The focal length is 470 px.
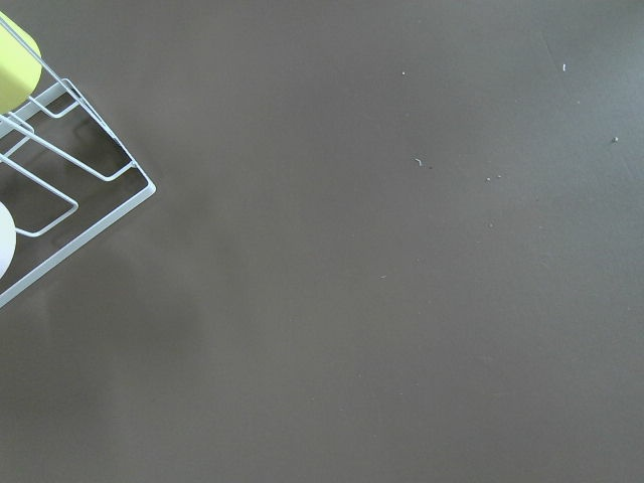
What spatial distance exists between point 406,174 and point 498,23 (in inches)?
7.01

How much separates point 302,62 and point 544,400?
0.350 m

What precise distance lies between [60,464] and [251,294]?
0.615ft

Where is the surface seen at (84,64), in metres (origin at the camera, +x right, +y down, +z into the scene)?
(-0.217, -0.164, 0.425)

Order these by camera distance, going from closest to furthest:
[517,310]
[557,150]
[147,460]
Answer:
[147,460]
[517,310]
[557,150]

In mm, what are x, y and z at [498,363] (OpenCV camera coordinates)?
(138, 93, 366)

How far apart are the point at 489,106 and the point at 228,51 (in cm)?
24.1

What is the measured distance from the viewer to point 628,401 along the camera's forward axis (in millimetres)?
359

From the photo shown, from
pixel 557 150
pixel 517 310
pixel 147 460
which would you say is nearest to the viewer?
pixel 147 460

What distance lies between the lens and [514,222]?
1.289 feet

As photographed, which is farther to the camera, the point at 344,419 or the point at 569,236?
the point at 569,236

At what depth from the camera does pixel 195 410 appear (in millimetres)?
357

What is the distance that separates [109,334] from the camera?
369 millimetres

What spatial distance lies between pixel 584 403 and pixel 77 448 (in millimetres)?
386

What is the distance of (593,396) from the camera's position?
0.360m

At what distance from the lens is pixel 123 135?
1.343 ft

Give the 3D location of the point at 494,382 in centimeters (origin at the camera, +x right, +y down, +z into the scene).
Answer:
(13.3, 10.7, 36.2)

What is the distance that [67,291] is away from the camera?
377 mm

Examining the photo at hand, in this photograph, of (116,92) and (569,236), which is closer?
(569,236)

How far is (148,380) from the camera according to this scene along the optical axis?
0.361m

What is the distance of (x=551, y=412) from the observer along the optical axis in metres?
0.357

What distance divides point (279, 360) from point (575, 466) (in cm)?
23.6
